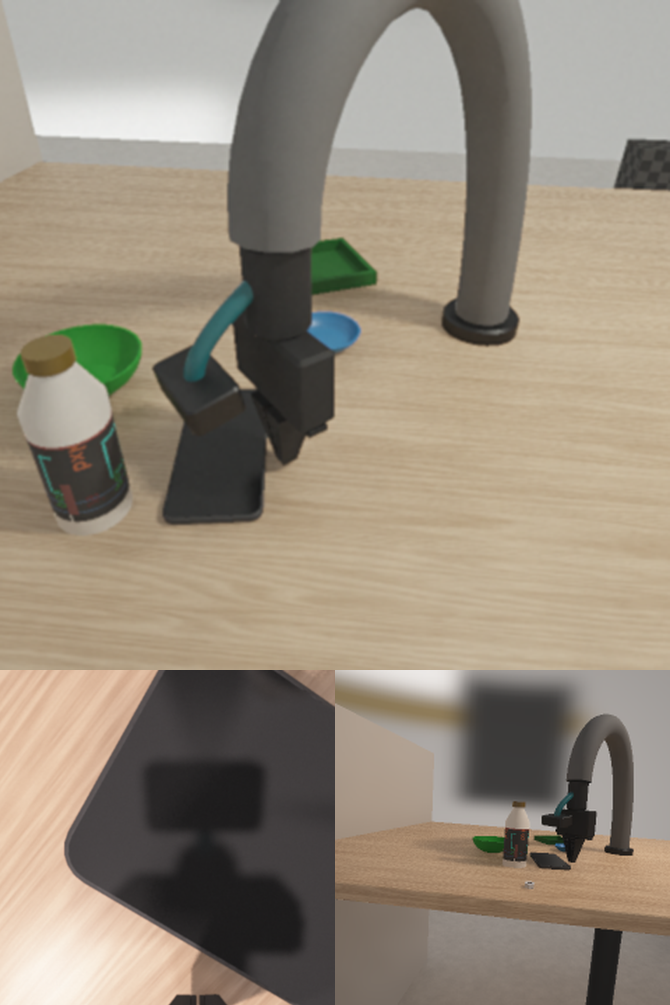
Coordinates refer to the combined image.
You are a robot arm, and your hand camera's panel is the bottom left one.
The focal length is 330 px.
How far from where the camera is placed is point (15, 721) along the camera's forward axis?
10.0cm

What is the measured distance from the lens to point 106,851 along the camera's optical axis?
93mm

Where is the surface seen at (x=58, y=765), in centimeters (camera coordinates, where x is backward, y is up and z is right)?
(-10.0, 2.0, -3.1)

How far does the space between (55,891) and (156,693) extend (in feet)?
0.212

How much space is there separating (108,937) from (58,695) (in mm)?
72

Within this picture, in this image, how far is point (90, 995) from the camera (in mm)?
107

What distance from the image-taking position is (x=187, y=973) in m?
0.103

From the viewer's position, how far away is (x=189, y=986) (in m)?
0.103

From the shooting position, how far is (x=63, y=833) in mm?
102

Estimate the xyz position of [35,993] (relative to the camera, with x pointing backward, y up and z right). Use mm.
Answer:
(-109, -51, -43)

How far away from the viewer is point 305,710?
0.271ft

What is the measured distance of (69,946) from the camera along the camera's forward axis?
0.349 feet
